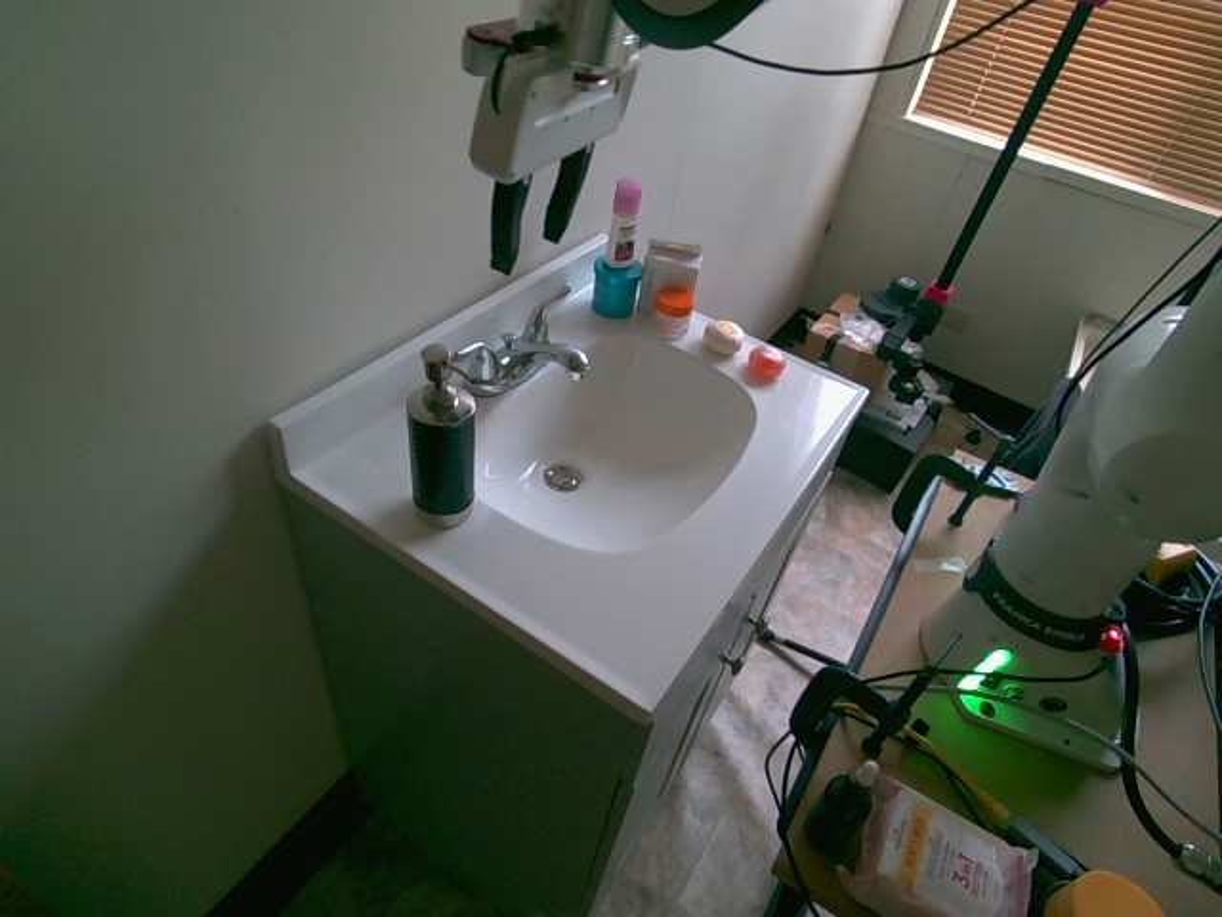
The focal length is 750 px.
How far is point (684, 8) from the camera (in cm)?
41.8
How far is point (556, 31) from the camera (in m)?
0.523
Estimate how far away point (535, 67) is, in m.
0.518
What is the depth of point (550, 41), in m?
0.527
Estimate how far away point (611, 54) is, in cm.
54.3
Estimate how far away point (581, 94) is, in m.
0.589
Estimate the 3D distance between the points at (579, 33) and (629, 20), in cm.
9.2
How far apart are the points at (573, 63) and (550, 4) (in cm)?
3.9
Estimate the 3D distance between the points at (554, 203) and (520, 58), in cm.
18.3
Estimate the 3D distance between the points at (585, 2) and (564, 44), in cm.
3.0
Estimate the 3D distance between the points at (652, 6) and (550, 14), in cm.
12.7
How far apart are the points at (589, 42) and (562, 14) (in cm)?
2.5
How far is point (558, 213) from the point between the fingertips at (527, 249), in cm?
4.7
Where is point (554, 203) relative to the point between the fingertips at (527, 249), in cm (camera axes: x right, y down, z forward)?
2.3, -4.4, 0.9
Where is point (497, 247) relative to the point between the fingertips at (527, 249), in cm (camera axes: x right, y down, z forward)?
-2.0, 1.2, -4.8
